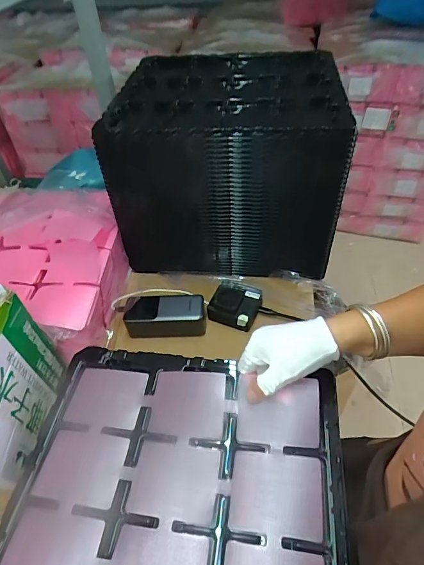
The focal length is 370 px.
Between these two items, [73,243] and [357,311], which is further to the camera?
[73,243]

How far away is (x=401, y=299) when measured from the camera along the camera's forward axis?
42.9 cm

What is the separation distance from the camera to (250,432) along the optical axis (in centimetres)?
41.1

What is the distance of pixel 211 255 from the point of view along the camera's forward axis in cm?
70.0

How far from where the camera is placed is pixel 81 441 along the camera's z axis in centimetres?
42.5

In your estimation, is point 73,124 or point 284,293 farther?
point 73,124

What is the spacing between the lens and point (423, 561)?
0.25 meters

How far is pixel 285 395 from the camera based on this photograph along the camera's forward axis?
0.41m

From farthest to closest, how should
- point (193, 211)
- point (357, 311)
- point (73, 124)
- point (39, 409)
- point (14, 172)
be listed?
point (14, 172) → point (73, 124) → point (193, 211) → point (39, 409) → point (357, 311)

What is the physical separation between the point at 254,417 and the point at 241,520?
3.89 inches

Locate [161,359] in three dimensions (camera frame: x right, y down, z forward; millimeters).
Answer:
(-66, 101, 484)

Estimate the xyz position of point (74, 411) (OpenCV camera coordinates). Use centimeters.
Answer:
(-16.7, 15.7, 45.0)

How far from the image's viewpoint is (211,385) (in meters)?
0.44

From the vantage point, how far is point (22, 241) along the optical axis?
63.4 cm

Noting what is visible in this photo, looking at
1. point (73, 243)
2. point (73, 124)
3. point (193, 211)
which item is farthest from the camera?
point (73, 124)

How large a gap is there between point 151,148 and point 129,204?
0.377 ft

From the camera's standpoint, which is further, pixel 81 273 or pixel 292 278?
pixel 292 278

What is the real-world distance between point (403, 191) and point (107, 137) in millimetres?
1759

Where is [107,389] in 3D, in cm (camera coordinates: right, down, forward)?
(-13.3, 13.5, 46.9)

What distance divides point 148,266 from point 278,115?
350 mm

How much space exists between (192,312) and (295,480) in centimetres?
29.1

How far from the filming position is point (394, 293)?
2.10m

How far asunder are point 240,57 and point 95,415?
68.4cm
